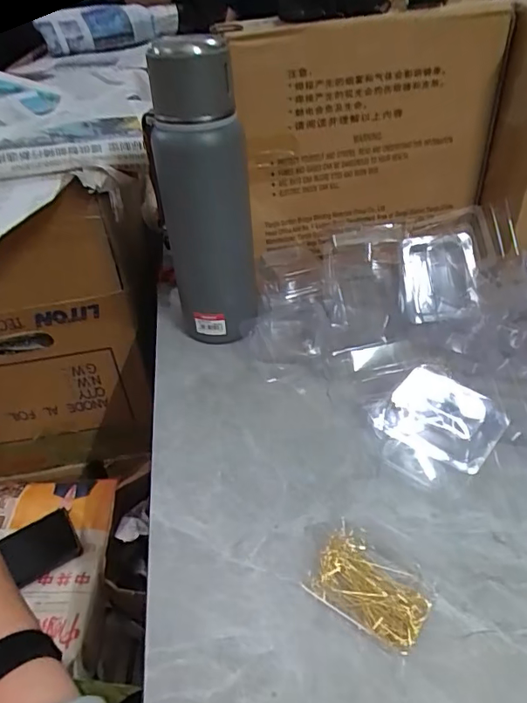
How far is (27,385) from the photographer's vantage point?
726 mm

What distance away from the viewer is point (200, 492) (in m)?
0.388

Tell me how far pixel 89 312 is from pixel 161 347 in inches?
7.00

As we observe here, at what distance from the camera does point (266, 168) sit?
515mm

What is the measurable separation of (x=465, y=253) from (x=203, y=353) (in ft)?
0.973

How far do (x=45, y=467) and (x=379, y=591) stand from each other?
2.254ft

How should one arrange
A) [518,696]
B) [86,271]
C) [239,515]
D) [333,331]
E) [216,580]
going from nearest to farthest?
[518,696]
[216,580]
[239,515]
[333,331]
[86,271]

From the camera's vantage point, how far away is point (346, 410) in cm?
45.3

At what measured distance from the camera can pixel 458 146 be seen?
21.45 inches

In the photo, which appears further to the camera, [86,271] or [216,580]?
[86,271]

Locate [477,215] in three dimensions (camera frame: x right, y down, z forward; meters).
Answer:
(0.243, -0.154, 0.568)

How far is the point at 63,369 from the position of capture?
71.8 cm

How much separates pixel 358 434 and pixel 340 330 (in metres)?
0.129

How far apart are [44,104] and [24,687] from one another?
0.931 metres

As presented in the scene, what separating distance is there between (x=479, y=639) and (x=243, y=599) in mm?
144

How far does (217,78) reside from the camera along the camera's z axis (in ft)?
1.265

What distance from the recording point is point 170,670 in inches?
11.53

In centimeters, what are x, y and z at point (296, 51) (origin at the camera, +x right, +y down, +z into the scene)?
(3.0, -27.5, 45.6)

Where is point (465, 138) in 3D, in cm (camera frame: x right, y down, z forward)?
(22.1, -23.3, 54.6)

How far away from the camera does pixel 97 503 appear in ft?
2.299

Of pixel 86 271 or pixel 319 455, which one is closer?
pixel 319 455

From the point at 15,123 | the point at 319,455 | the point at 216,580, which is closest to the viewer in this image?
the point at 216,580

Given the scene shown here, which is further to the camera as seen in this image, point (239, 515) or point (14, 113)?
point (14, 113)
